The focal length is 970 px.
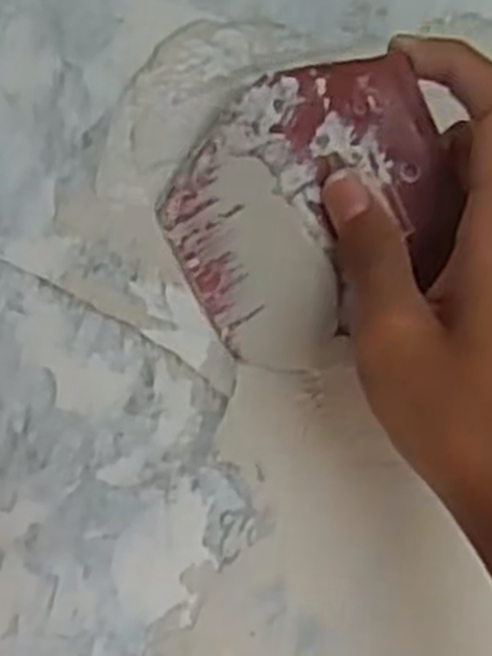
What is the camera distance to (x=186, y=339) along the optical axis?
1.140ft

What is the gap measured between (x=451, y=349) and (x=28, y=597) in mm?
175

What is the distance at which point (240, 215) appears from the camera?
0.34 m

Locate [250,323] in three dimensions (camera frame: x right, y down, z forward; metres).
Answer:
(0.001, -0.001, 0.349)

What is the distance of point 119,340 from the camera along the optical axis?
34.1cm

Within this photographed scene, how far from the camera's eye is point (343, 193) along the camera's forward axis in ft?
1.08

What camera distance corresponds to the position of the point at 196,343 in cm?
34.8

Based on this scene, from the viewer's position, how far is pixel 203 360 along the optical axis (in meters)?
0.35

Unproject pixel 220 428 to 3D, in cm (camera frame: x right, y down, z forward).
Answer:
(-0.9, 3.7, 35.5)

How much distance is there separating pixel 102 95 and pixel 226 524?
0.16 m

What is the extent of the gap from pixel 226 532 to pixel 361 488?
55mm

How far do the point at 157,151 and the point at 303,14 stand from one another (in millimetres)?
69

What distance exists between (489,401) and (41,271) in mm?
152

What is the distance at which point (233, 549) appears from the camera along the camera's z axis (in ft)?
1.19

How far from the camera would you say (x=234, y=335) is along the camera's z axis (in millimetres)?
350

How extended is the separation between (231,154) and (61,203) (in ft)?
0.19

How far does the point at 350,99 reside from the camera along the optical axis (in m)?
0.33

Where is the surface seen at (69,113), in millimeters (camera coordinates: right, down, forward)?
(-58, -69, 328)
